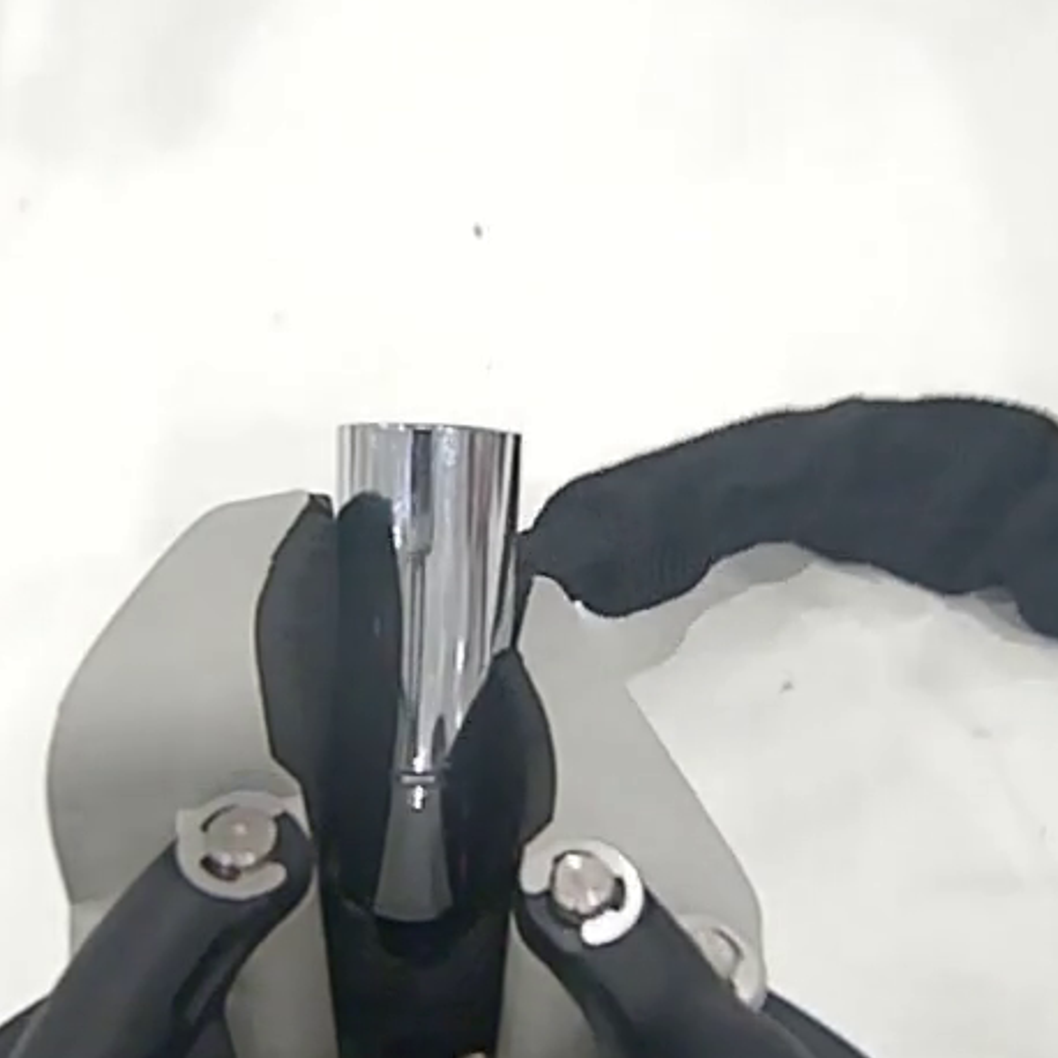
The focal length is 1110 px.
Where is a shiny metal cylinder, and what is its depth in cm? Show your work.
Position in the image: (444, 486)
Opposite edges: (421, 918), (428, 426)
Span in the image = sqrt((428 - 421)^2 + (918 - 426)^2) = 492 px
Physical span ≈ 4.8 cm
Distance = focal length * physical span / span in the image = 1110 * 4.8 / 492 = 10.8 cm
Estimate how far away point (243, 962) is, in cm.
8.0
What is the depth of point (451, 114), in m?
0.26
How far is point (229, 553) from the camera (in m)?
0.11
